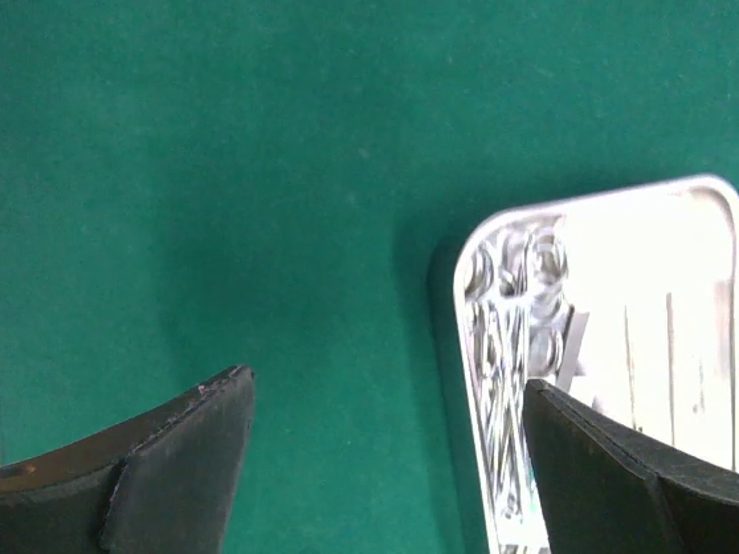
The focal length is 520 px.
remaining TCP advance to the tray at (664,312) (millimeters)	118
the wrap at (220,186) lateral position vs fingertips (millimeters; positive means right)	-69
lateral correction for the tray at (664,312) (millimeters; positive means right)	158
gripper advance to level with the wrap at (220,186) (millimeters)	92
